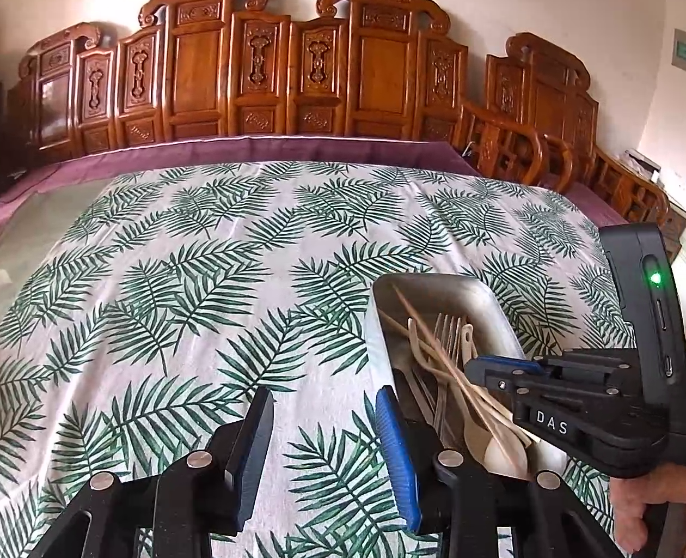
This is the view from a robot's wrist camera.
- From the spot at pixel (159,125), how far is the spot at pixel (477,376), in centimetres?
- 136.8 cm
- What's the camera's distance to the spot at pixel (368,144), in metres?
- 1.117 m
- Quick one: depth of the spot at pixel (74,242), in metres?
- 0.393 m
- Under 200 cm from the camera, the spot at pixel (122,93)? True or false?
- true
